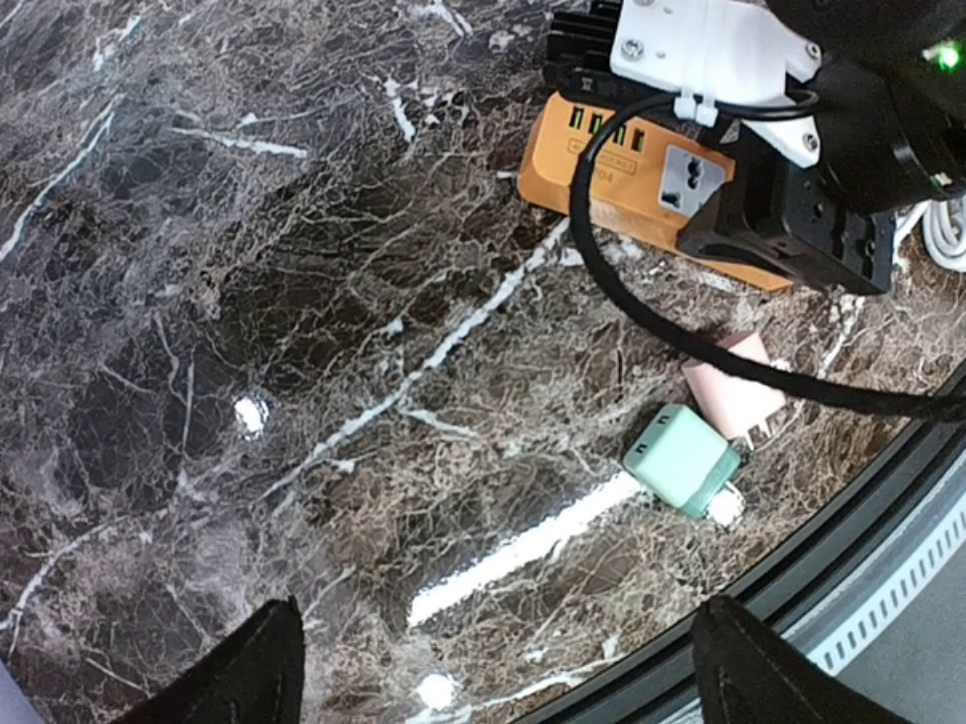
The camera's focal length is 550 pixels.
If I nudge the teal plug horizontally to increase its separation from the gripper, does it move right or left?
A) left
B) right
B
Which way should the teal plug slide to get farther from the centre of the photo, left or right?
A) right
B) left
A
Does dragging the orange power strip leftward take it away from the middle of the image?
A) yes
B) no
B
